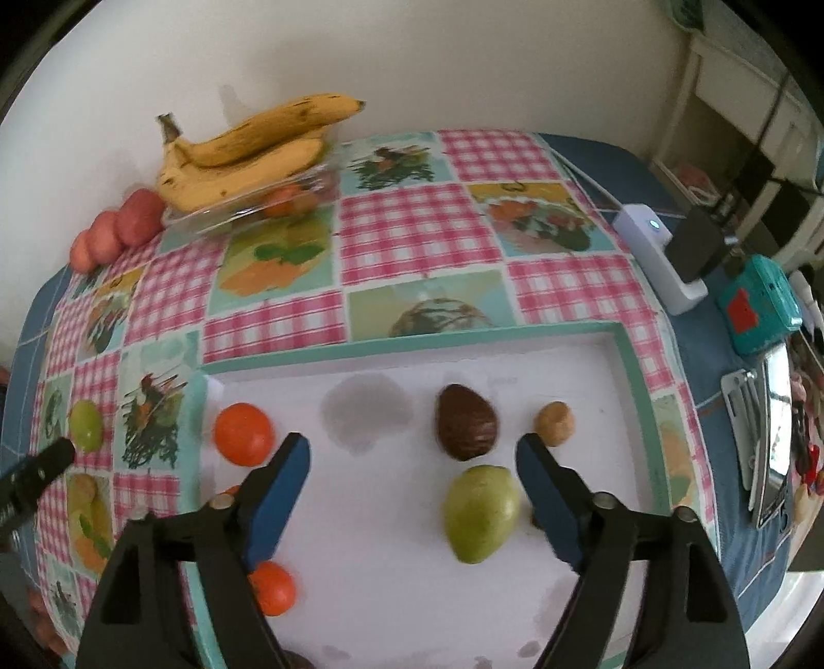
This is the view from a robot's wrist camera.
### Roughly how far is the white tray at (387, 595) from the dark brown fruit at (464, 417) in the actual scene?
11.5 cm

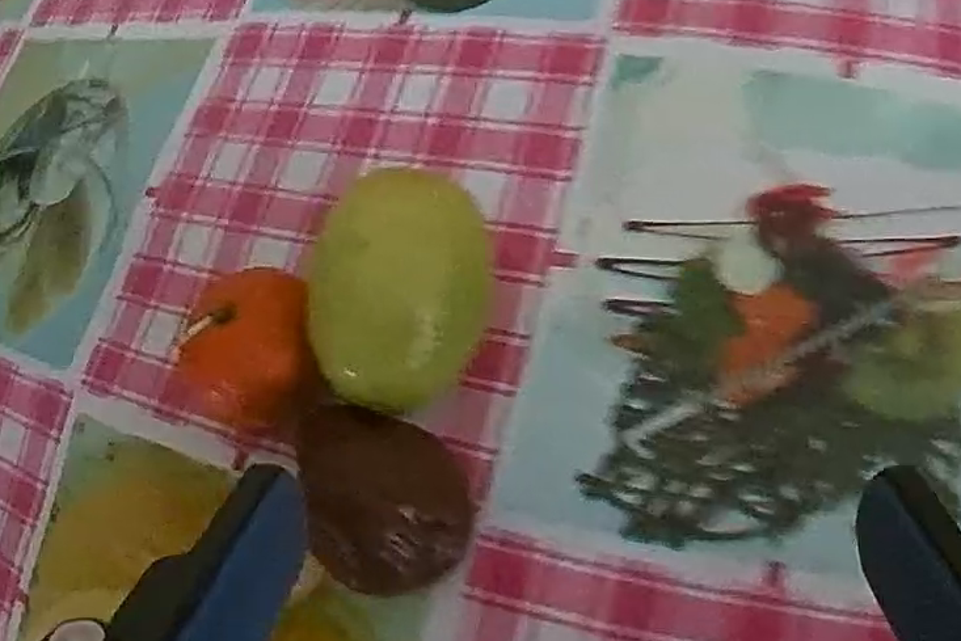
### Roughly how far is the dark brown fruit at (393, 515) from the green fruit at (400, 261) in the actual scene?
4.8 cm

